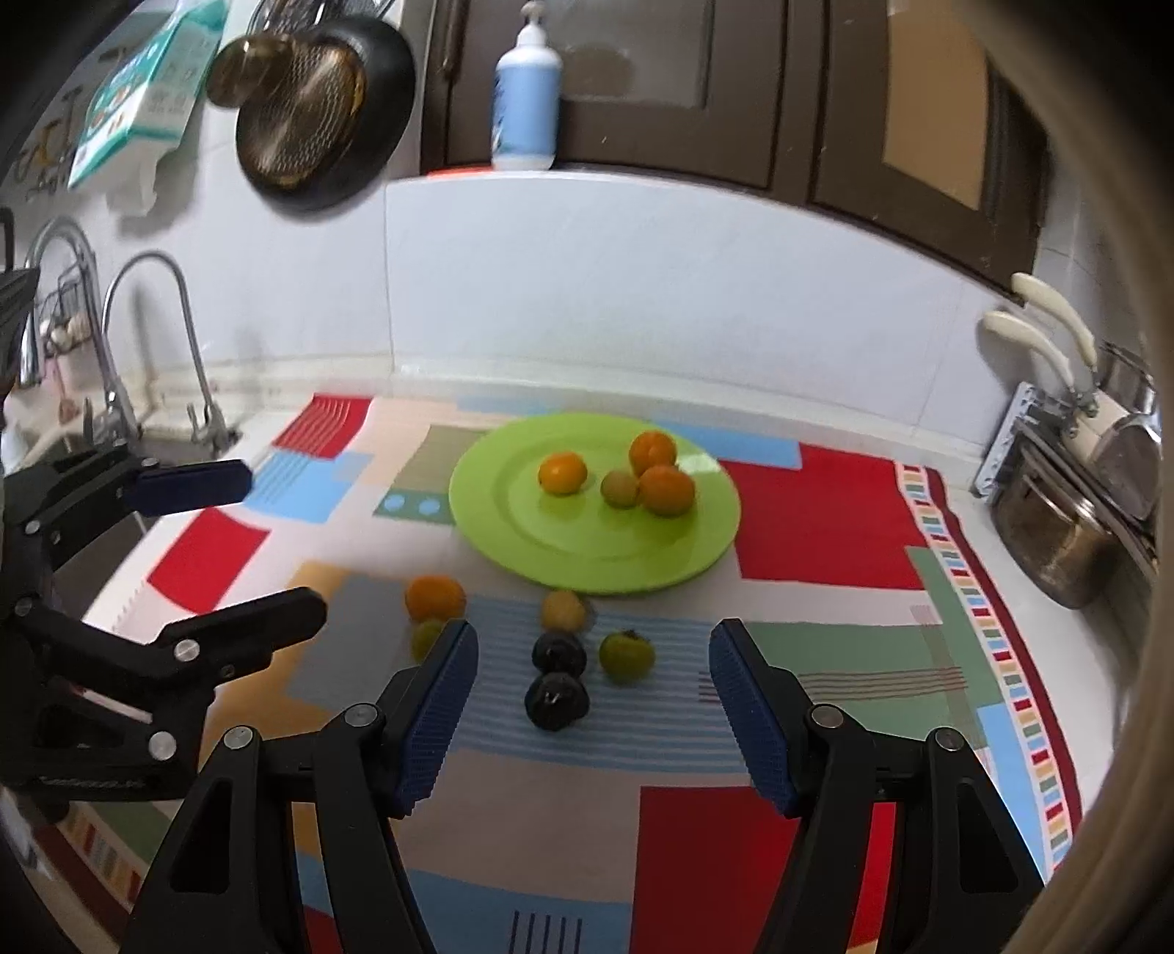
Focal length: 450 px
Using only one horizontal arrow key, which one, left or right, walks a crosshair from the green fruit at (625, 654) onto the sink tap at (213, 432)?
Left.

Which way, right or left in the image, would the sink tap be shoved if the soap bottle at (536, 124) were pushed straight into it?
Left.

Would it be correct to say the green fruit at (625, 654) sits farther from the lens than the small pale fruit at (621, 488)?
No.

